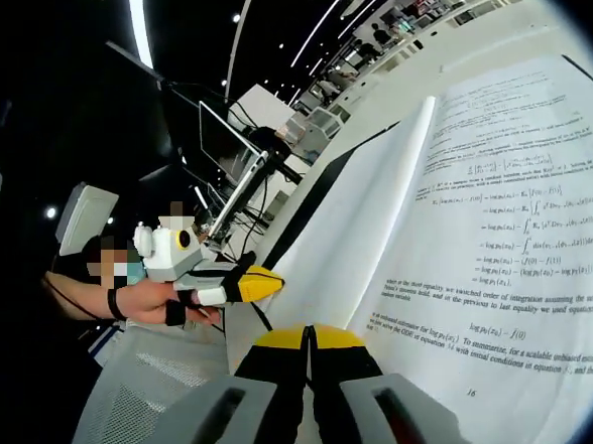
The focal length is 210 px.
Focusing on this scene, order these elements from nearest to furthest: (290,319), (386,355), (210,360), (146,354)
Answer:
1. (386,355)
2. (290,319)
3. (146,354)
4. (210,360)

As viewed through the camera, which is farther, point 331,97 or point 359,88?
point 331,97

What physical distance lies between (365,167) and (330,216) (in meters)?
0.080

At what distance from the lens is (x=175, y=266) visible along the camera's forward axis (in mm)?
220

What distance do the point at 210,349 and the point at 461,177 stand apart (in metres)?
0.371

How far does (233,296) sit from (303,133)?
3887 mm

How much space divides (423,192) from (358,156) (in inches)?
8.28

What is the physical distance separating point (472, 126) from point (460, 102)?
0.054 m

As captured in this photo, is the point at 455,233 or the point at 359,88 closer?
the point at 455,233

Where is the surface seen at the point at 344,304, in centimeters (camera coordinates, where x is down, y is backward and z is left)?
(5.1, -12.2, -2.9)

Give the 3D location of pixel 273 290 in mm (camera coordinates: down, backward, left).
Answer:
(76, -227, 26)

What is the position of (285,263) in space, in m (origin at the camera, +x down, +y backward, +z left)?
(0.054, -0.273, 0.014)

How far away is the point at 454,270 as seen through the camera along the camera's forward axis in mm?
71

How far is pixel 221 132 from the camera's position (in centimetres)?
55.0

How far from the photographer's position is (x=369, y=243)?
5.55 inches

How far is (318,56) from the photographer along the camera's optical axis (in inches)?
171.17

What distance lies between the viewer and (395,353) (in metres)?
0.070

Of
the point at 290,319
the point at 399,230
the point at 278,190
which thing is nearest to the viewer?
the point at 399,230

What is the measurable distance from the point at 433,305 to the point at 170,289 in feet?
0.899

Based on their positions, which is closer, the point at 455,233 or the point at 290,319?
the point at 455,233

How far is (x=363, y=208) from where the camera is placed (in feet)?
0.604

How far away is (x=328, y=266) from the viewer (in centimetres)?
17.4

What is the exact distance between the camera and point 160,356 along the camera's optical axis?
20.5 cm
